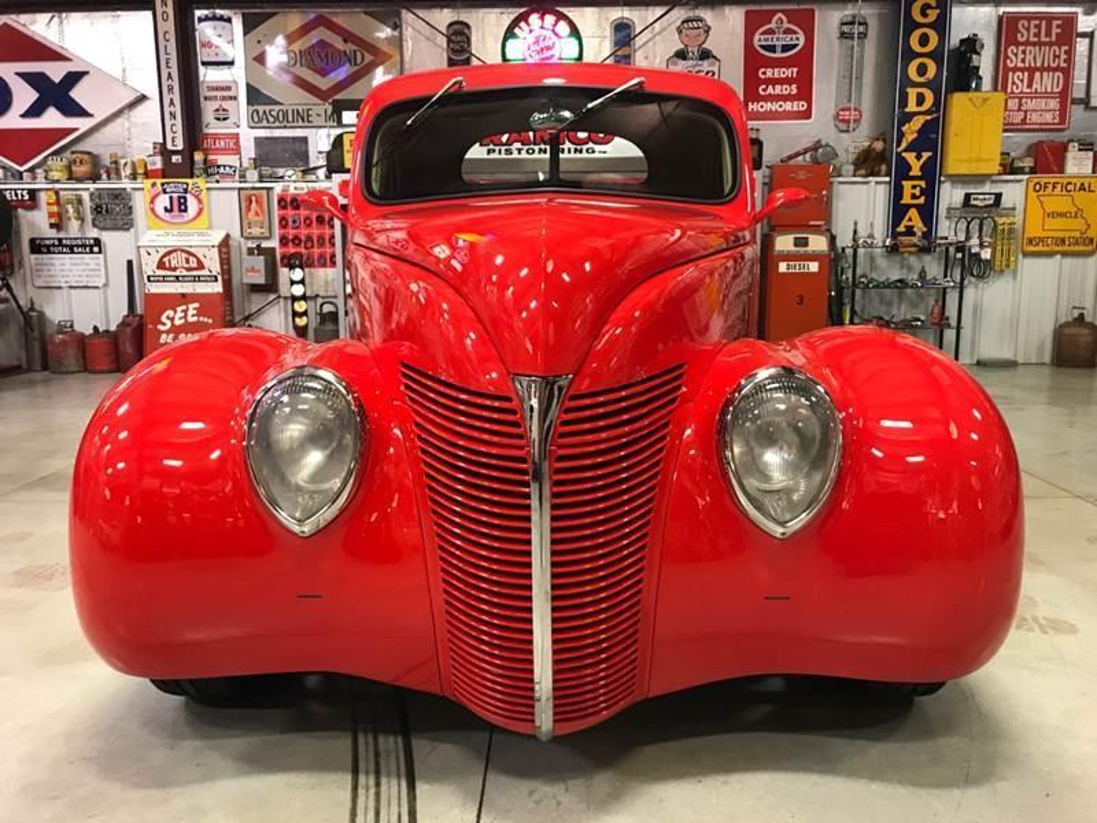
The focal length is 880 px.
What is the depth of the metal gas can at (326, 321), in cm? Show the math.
Endpoints: (326, 299), (326, 342)
Physical span ≈ 38.6 cm
Apparent span = 342 − 299 = 43 px
Distance = focal length × physical span ÷ apparent span = 880 × 38.6 ÷ 43 = 790.0 cm
